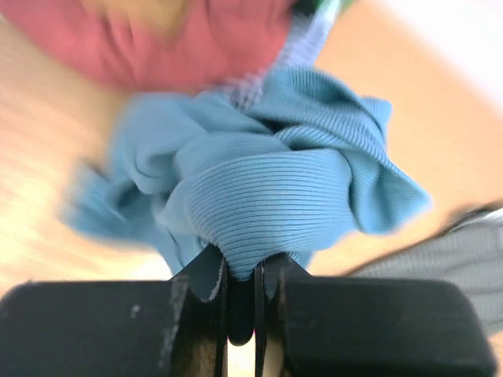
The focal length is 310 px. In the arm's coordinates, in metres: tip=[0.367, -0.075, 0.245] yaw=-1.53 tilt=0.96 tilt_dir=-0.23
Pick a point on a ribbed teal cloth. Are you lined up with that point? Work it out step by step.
Ribbed teal cloth: pixel (291, 173)
Spot straight below the gripper: (245, 227)
Gap right in the image ≈ -0.001 m
Gap up in the image ≈ 0.023 m
Image right, in the arm's axes = (cos(yaw), sin(yaw)) = (cos(-1.53), sin(-1.53)) = (0.041, -0.999)
Image up, in the arm's axes = (-sin(yaw), cos(yaw)) = (0.999, 0.041)
Move = gap right · image right + gap up · image up = -0.001 · (0.041, -0.999) + 0.023 · (0.999, 0.041) = (0.023, 0.002) m
Goal = tip + move = (0.367, -0.075) + (0.023, 0.002) = (0.390, -0.073) m
Length of the move = √(0.023² + 0.002²) = 0.023 m
Lined up (within 0.02 m)? 0.023 ≥ 0.02, so no
